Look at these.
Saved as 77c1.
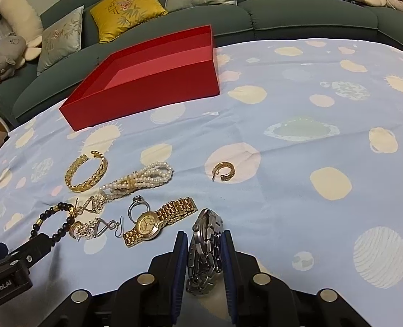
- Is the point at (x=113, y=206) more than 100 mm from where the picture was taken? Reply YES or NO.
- YES
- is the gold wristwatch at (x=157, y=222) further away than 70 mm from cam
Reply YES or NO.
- YES
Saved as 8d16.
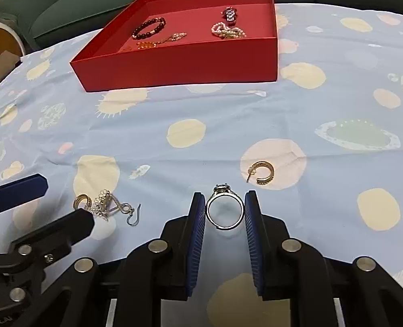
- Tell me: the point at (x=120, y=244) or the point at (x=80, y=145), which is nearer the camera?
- the point at (x=120, y=244)
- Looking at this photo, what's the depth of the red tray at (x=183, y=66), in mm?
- around 233 mm
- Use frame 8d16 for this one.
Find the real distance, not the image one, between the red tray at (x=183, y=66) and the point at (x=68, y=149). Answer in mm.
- around 148 mm
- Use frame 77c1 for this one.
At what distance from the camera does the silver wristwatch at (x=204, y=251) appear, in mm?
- around 109 mm
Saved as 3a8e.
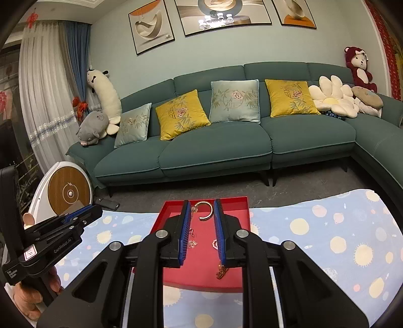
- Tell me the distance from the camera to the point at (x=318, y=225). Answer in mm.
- around 279 mm
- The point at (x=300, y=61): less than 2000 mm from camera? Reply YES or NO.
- YES
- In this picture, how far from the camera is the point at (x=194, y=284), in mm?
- around 248 mm
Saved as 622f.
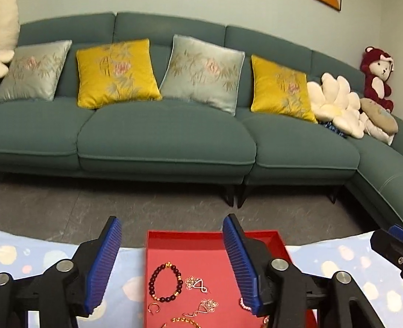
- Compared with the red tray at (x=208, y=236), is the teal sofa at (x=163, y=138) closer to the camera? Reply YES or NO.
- NO
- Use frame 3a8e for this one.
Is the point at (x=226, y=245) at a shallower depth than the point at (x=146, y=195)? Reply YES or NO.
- YES
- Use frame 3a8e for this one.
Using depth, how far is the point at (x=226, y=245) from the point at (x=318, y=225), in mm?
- around 361 mm
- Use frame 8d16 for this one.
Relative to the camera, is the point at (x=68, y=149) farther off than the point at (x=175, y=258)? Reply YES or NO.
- YES
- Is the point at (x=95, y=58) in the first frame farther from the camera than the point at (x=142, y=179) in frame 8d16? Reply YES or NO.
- YES
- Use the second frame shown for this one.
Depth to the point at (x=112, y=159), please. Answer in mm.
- around 212 mm
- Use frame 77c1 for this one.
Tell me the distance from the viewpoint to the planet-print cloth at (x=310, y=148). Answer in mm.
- around 177 mm
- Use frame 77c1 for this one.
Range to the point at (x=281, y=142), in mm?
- around 190 mm
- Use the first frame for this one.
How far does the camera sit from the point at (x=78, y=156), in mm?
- around 261 mm
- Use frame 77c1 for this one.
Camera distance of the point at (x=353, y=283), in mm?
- around 96 mm
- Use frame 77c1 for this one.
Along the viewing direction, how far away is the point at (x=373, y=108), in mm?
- around 194 mm
